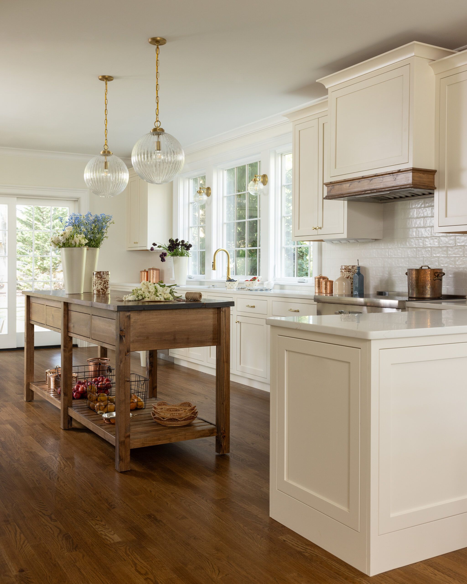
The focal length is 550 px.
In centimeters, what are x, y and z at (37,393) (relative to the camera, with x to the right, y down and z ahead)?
(-165, 86, 461)

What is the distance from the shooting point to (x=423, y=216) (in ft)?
13.5

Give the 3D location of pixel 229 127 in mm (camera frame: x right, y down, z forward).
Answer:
(-48, -1789, 5961)

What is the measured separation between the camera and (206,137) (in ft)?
21.2

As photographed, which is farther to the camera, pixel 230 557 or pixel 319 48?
pixel 319 48

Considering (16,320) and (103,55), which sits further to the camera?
(16,320)

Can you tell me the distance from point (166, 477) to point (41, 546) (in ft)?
2.74

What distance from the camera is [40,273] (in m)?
7.48

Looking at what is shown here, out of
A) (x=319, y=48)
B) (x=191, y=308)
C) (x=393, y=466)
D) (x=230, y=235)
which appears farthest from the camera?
(x=230, y=235)

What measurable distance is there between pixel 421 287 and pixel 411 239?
687mm

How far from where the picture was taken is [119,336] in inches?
112

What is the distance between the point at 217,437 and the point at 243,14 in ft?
8.25

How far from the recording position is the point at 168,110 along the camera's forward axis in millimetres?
5332

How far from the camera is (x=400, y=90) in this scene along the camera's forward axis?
3574 millimetres

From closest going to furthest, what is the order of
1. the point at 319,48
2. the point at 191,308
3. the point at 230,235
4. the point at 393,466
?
the point at 393,466 < the point at 191,308 < the point at 319,48 < the point at 230,235

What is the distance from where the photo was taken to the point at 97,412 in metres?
3.60

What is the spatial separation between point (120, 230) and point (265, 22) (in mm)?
4984

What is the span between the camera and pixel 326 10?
3.22 m

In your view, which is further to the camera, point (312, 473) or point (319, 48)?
point (319, 48)

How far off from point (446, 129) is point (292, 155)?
6.24 ft

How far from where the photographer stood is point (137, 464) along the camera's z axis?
9.96ft

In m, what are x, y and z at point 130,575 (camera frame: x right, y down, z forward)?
(-0.35, 0.97, 1.88)

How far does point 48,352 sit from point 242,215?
3.20 meters
